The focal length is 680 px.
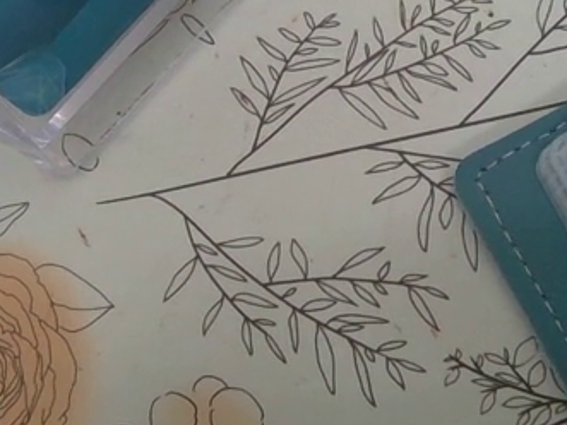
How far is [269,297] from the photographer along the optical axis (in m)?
0.114

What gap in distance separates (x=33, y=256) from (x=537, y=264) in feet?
0.282

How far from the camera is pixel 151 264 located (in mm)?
118

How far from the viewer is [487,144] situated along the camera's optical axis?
0.108m

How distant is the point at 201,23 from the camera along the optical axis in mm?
121

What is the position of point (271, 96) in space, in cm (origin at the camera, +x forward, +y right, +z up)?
(11.7, -0.2, 2.0)

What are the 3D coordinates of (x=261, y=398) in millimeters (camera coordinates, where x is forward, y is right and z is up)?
(112, -4, -30)

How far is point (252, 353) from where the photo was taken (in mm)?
113

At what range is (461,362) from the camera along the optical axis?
10.7 cm

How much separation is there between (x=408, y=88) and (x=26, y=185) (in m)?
0.071

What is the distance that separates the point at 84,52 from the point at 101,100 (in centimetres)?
1.2

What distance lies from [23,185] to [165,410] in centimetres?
4.8

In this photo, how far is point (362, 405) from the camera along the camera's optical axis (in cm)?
10.9

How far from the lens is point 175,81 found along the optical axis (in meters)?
0.121

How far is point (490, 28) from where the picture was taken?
110mm

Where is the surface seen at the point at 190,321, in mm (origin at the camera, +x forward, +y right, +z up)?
(116, -15, -18)

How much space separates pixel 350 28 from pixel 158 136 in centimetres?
3.9

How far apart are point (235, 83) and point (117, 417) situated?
0.060 metres
